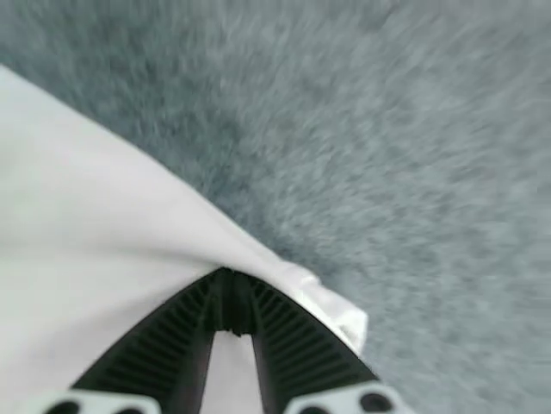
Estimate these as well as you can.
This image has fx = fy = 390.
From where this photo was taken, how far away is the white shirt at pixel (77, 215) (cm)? 13.6 cm
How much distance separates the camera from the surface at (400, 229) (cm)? 16.3 cm
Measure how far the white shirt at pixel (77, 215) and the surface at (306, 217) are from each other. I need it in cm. 8.5 cm
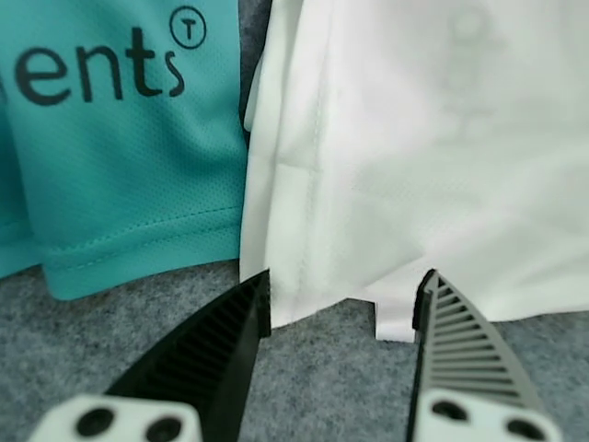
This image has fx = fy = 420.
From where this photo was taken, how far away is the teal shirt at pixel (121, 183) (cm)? 12.0 cm
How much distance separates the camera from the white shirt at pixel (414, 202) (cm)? 14.1 cm
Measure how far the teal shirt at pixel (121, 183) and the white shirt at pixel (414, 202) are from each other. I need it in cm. 9.3 cm
